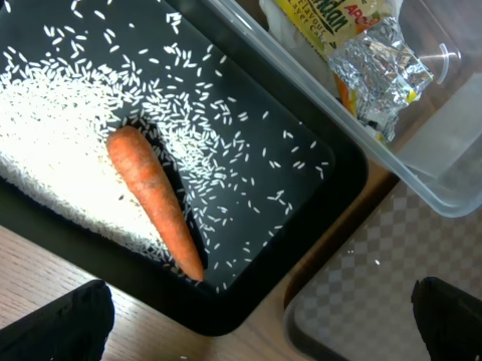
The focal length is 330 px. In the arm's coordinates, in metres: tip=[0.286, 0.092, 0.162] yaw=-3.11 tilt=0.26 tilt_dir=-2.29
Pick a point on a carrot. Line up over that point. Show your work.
Carrot: pixel (132, 154)
Going straight down, the gripper lands at: (221, 166)
Error right in the picture ≈ -0.061 m
Error up in the picture ≈ 0.016 m
Picture right, in the arm's axes = (cos(yaw), sin(yaw)) = (cos(-3.11), sin(-3.11)) = (-1.000, -0.032)
Picture up, in the arm's axes = (-sin(yaw), cos(yaw)) = (0.032, -1.000)
Move = error right × picture right + error up × picture up = -0.061 × (-1.000, -0.032) + 0.016 × (0.032, -1.000) = (0.062, -0.014) m
Goal = tip + move = (0.286, 0.092) + (0.062, -0.014) = (0.348, 0.078) m
Length of the move = √(0.062² + (-0.014)²) = 0.064 m
Lined up before the move (within 0.02 m)? 0.064 ≥ 0.02, so no
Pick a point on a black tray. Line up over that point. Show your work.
Black tray: pixel (212, 312)
Going straight down, the gripper lands at: (221, 166)
Error right in the picture ≈ -0.011 m
Error up in the picture ≈ -0.125 m
Picture right, in the arm's axes = (cos(yaw), sin(yaw)) = (cos(-3.11), sin(-3.11)) = (-1.000, -0.032)
Picture up, in the arm's axes = (-sin(yaw), cos(yaw)) = (0.032, -1.000)
Move = error right × picture right + error up × picture up = -0.011 × (-1.000, -0.032) + (-0.125) × (0.032, -1.000) = (0.007, 0.125) m
Goal = tip + move = (0.286, 0.092) + (0.007, 0.125) = (0.293, 0.217) m
Length of the move = √(0.007² + 0.125²) = 0.125 m
Lined up before the move (within 0.02 m)? 0.125 ≥ 0.02, so no
